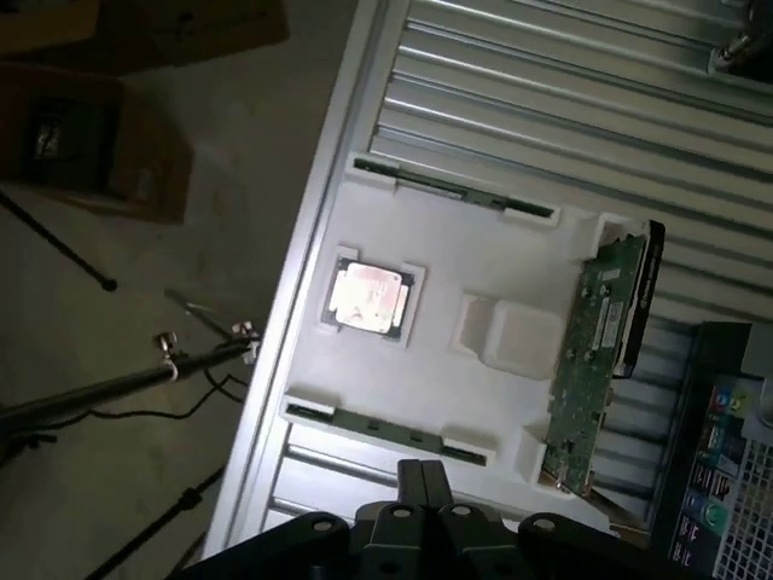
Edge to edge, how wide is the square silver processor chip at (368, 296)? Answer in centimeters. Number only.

5.2

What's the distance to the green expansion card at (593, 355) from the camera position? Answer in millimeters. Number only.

274

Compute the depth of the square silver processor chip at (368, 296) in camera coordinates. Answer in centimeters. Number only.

31.7

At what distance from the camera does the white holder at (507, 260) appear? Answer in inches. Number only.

13.0

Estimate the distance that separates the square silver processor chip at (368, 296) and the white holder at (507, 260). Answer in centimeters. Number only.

10.0

